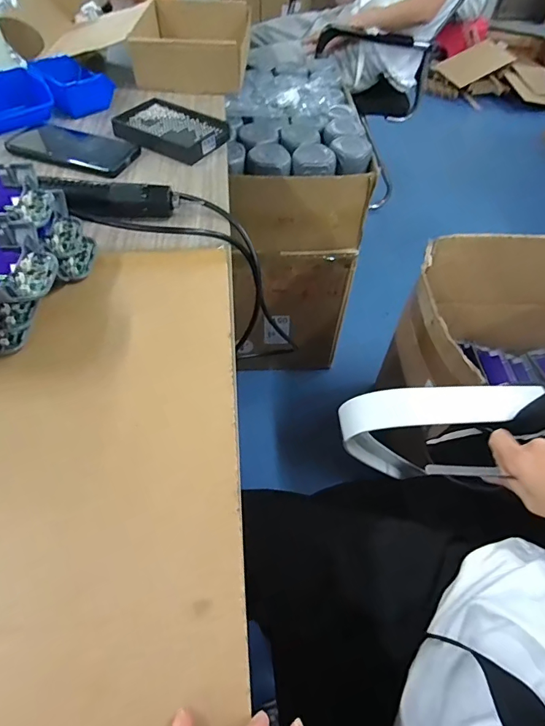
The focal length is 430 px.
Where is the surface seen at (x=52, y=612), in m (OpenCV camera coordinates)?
(-0.126, 0.144, 0.244)

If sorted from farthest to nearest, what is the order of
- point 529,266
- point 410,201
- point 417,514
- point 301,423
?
1. point 410,201
2. point 301,423
3. point 529,266
4. point 417,514

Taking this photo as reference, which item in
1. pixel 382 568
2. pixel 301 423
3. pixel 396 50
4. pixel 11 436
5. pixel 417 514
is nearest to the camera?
pixel 11 436

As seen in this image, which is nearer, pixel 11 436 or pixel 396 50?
pixel 11 436

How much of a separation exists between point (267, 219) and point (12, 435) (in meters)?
0.666

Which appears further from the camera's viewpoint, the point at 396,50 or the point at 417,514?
the point at 396,50

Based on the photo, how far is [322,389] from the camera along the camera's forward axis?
1239mm

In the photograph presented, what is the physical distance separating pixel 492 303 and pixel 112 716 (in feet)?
3.396

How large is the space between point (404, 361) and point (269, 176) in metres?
0.458

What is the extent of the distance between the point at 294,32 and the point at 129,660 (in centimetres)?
194.1

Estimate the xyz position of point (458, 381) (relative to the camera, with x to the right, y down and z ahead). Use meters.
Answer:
(0.306, 0.030, 0.700)

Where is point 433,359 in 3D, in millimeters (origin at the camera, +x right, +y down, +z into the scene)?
(281, -6, 742)

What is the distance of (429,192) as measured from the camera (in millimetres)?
2178

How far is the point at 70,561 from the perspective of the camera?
0.261 m

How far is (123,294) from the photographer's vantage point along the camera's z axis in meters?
0.402

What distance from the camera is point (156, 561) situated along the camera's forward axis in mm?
263

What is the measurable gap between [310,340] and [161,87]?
685 millimetres

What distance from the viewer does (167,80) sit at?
683 millimetres

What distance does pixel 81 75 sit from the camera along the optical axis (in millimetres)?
671

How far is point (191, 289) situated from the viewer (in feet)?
1.344

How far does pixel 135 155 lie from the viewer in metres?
0.561

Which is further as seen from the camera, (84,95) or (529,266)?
(529,266)

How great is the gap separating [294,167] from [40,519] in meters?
0.729
